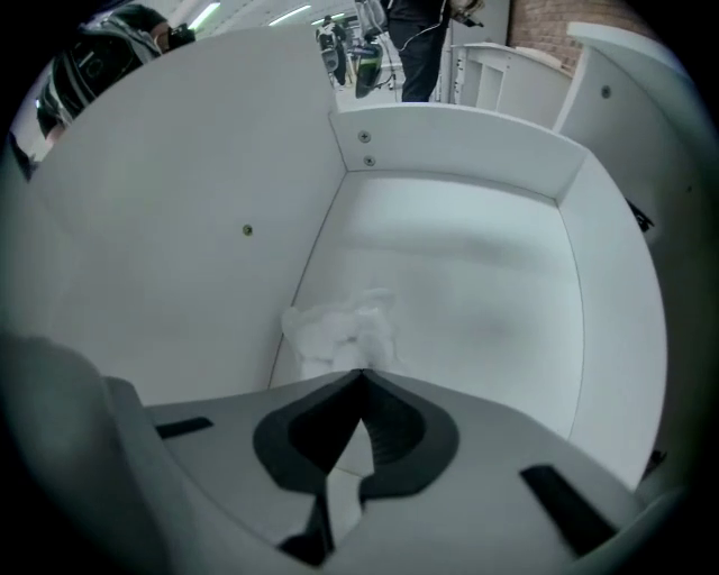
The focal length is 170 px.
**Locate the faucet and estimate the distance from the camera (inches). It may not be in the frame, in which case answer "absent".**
absent

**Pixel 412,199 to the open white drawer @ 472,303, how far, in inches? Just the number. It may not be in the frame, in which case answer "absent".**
4.6

